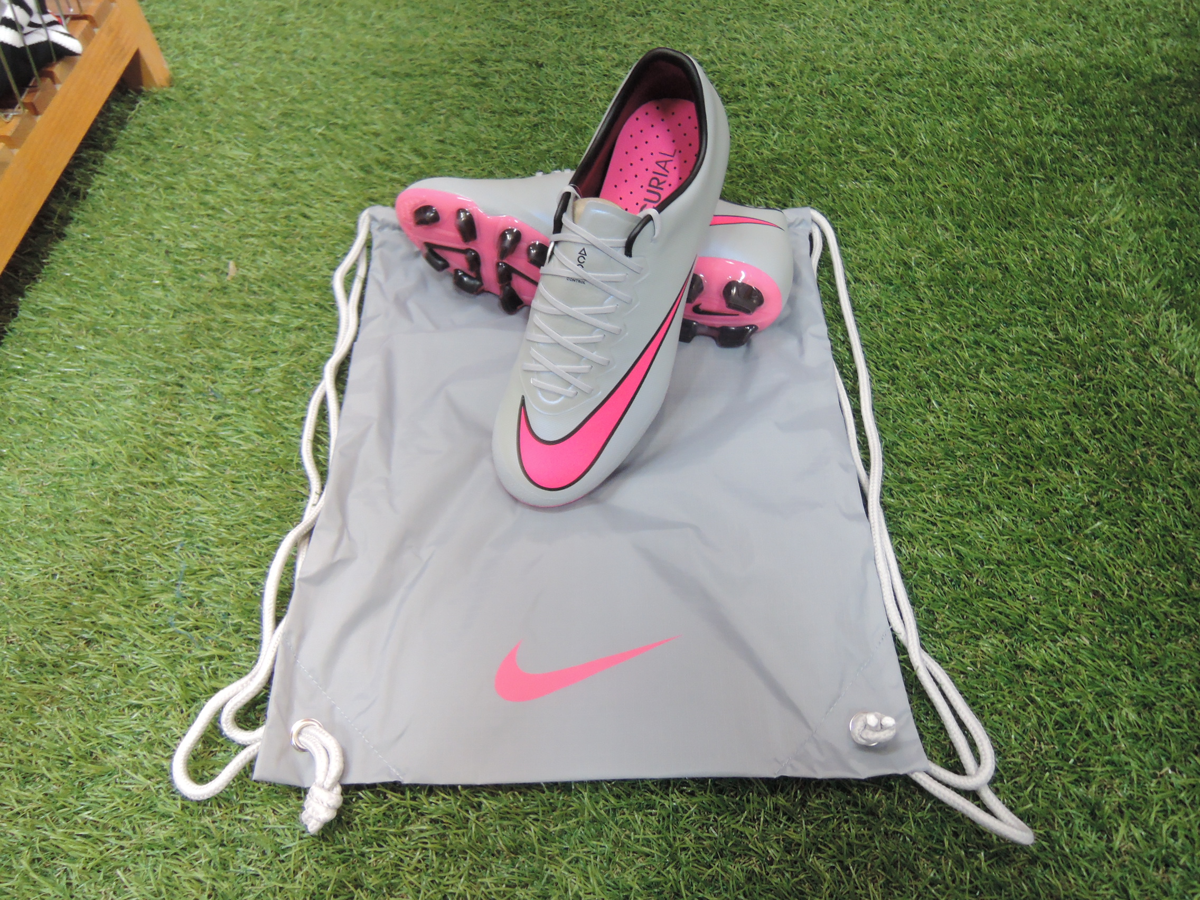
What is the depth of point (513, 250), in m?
0.533
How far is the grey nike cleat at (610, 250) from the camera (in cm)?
50.0
